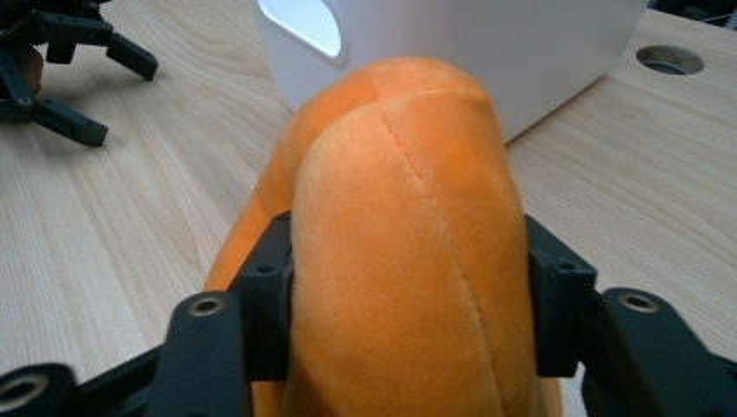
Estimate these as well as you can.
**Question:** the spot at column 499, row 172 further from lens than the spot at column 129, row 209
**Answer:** no

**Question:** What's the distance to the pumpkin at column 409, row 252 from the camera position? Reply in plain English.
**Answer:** That's 6.6 centimeters.

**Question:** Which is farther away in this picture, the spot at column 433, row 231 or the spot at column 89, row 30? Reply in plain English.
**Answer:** It's the spot at column 89, row 30.

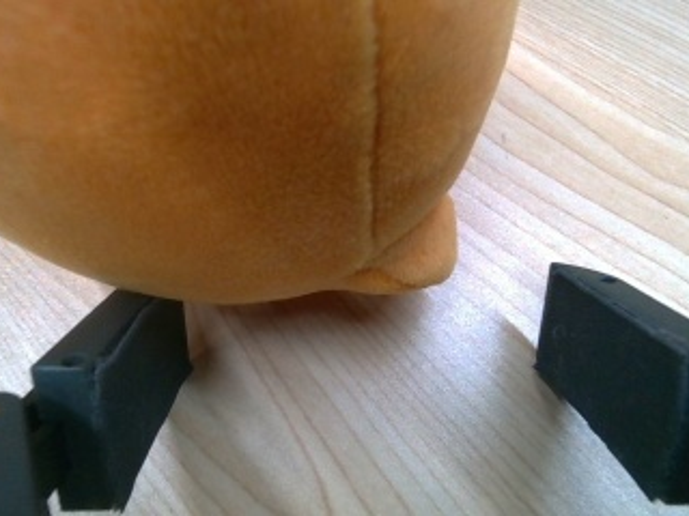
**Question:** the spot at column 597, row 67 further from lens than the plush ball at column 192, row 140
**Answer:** yes

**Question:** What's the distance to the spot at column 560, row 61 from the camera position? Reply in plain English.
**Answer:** That's 15.2 centimeters.

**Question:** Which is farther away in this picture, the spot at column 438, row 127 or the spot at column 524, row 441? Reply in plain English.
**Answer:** It's the spot at column 524, row 441.

